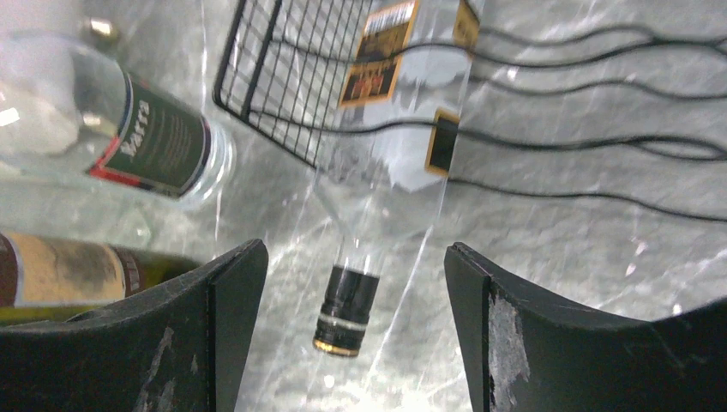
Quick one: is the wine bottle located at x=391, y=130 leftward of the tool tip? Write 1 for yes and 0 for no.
0
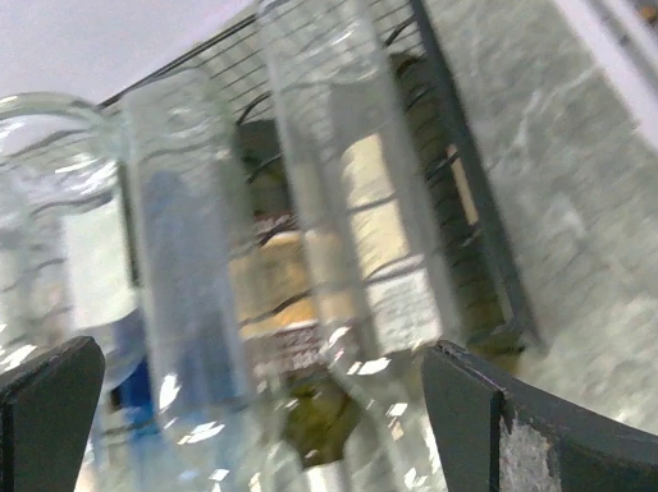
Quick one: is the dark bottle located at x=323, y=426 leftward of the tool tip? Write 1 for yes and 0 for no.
0
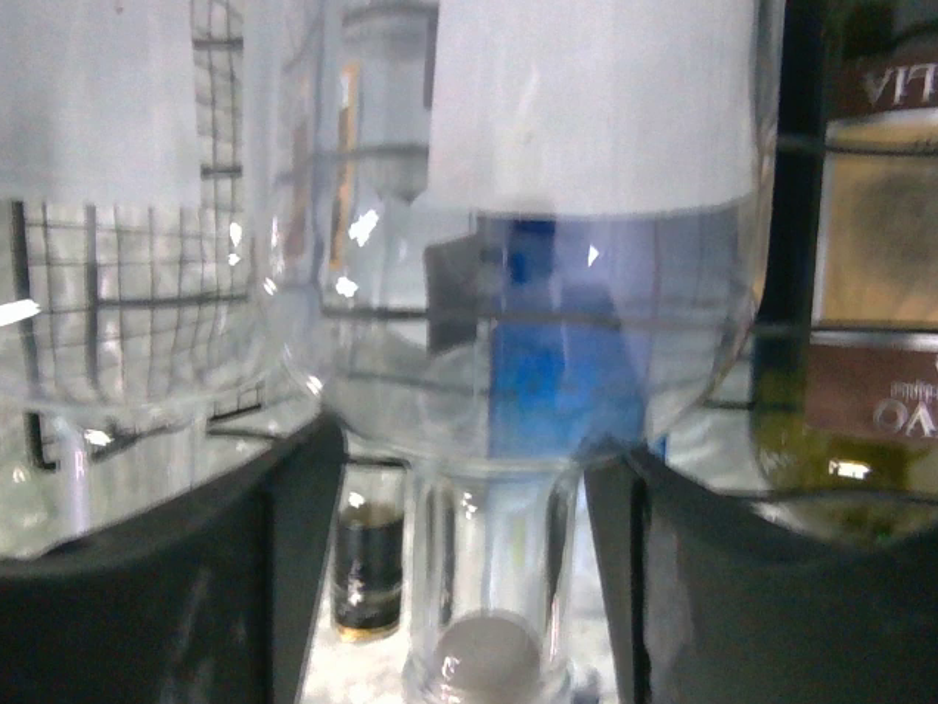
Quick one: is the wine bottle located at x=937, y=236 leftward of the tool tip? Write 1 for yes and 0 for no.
0
